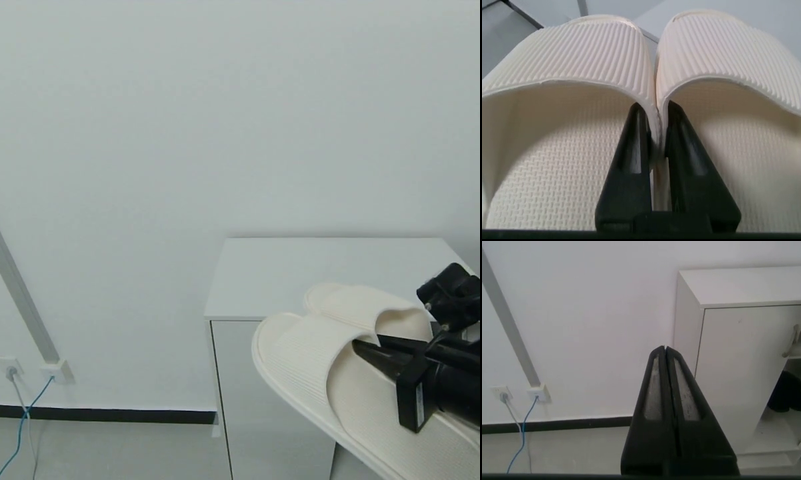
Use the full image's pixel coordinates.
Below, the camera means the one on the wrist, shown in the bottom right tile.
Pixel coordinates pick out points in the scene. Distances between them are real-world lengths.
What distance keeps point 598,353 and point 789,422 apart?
3.160 feet

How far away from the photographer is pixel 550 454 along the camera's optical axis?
1.126m

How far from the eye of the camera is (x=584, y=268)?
0.736m

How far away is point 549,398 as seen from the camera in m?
1.079

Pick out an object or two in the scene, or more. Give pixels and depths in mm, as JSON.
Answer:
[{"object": "handle", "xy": [794, 340], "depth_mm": 577}]

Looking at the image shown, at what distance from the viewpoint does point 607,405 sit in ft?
3.740

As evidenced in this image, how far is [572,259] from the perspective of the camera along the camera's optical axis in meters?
0.720

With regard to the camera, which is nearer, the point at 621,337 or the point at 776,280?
the point at 776,280

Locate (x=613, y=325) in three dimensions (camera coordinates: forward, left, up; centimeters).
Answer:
(86.6, 11.2, 13.8)

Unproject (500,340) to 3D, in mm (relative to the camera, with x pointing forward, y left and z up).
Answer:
(874, 560, 80)

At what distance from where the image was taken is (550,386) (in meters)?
1.037

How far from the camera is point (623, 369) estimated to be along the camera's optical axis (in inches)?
39.33

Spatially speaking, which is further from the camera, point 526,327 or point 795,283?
point 526,327

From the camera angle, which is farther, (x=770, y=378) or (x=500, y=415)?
(x=500, y=415)

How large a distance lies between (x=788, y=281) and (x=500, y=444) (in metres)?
1.471

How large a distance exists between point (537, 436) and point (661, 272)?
3.486ft

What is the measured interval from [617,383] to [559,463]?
50.6cm

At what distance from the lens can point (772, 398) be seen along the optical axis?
851 mm
